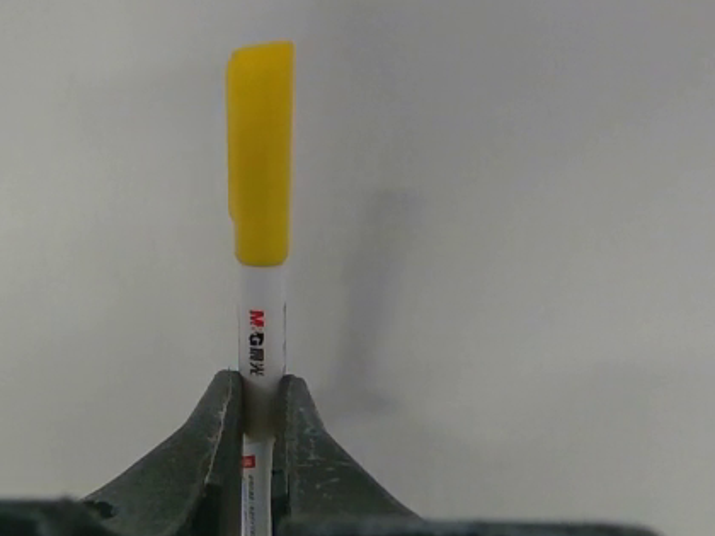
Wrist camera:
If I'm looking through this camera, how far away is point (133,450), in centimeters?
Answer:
18.2 centimeters
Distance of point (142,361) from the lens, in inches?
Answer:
7.3 inches
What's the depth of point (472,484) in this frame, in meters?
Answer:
0.203 meters
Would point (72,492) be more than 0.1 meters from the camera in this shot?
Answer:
yep
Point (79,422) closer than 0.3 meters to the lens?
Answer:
yep
